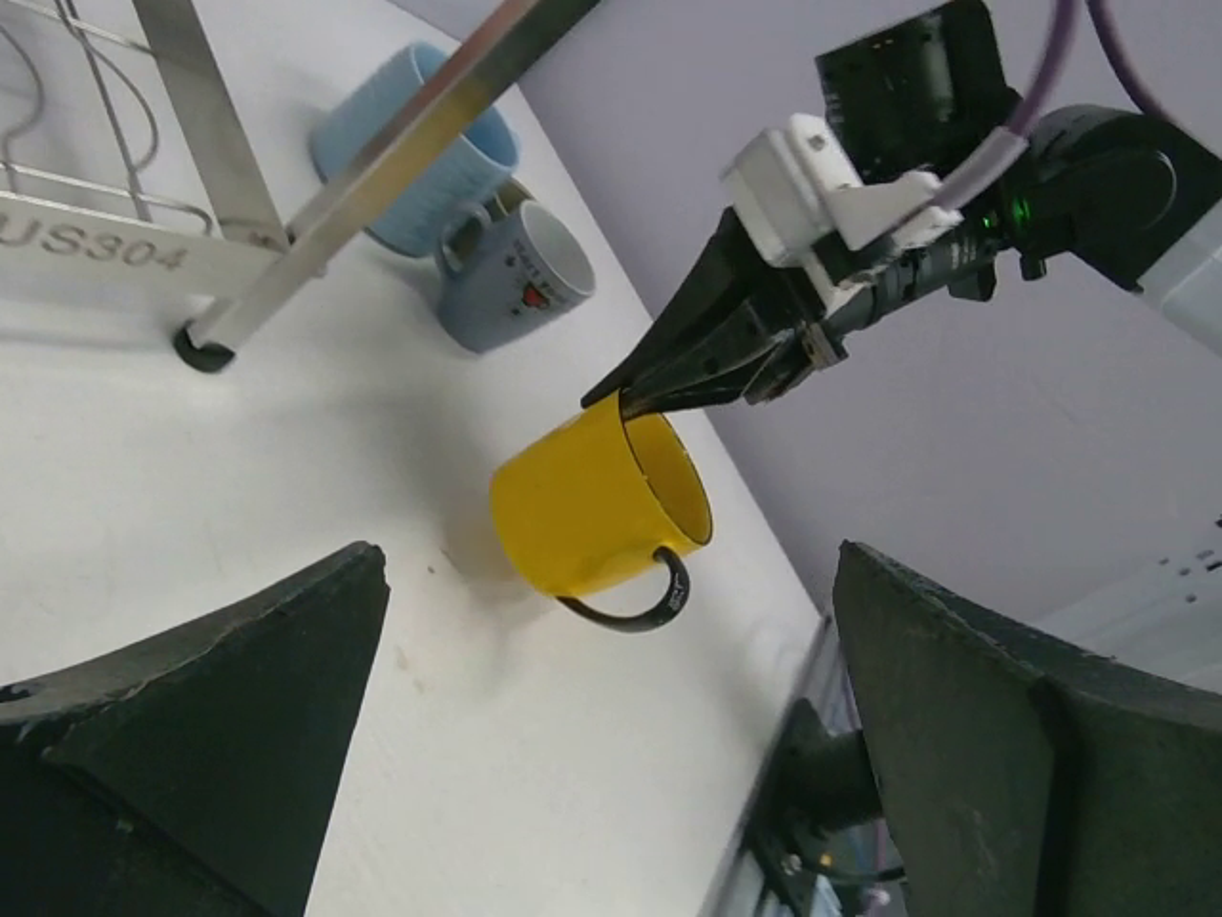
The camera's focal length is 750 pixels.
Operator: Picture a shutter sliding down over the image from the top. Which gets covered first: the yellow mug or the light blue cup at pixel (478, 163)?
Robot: The light blue cup.
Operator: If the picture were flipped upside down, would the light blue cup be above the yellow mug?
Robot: No.
